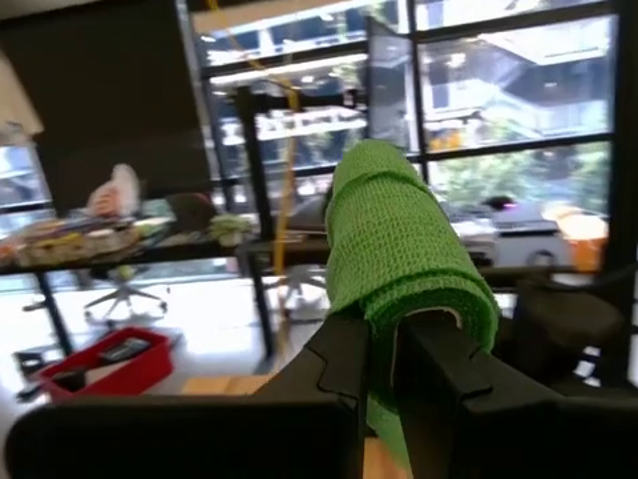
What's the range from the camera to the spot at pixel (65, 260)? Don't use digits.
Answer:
Two hundred twenty-two centimetres.
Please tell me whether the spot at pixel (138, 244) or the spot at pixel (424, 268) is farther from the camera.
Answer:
The spot at pixel (138, 244).
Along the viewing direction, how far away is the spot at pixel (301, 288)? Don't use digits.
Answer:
Three hundred forty-one centimetres.
